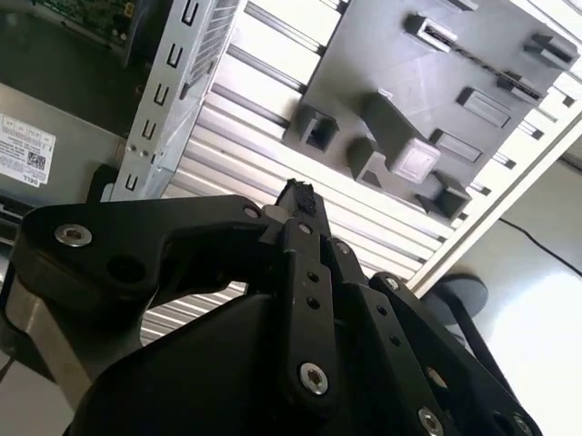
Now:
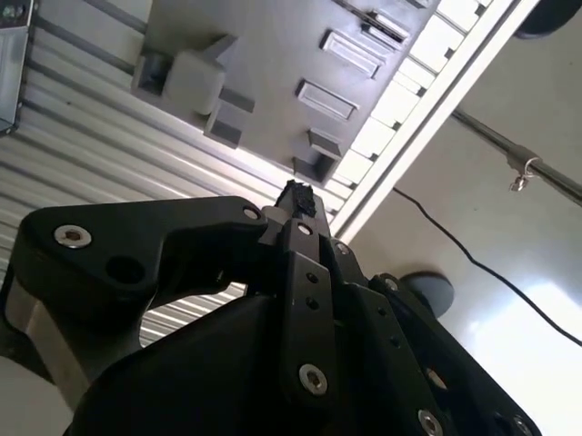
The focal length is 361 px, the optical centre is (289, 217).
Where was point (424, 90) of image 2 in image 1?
[541, 134]
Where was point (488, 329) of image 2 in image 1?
[518, 328]
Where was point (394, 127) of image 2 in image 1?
[507, 165]
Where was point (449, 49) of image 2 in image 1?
[570, 98]
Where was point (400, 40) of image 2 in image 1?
[537, 97]
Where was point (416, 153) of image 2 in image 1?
[526, 188]
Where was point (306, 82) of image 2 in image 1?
[442, 132]
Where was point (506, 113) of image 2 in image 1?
hidden
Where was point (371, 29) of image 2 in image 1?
[513, 89]
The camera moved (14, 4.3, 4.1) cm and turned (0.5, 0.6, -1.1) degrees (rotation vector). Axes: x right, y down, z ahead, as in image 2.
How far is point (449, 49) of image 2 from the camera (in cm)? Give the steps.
In image 1: (570, 98)
Lens distortion: small
With the camera's turn undone = (570, 98) rotated by (-0.5, -0.6, 1.1) degrees = (565, 108)
Parallax in x = 565 - 449 = 116 px
Pixels from centre = 565 - 289 = 276 px
Depth = (focal length * move right - pixels from centre * move ahead) / parallax = (361 * 14 - 276 * 4.1) / 116 = (5054 - 1131.6) / 116 = 3922.4 / 116 = 33.8 cm
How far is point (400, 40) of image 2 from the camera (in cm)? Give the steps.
In image 1: (537, 97)
Lens distortion: small
With the camera's turn undone = (537, 97) rotated by (-0.5, -0.6, 1.1) degrees = (533, 106)
Parallax in x = 533 - 400 = 133 px
Pixels from centre = 533 - 289 = 244 px
Depth = (focal length * move right - pixels from centre * move ahead) / parallax = (361 * 14 - 244 * 4.1) / 133 = (5054 - 1000.4) / 133 = 4053.6 / 133 = 30.5 cm
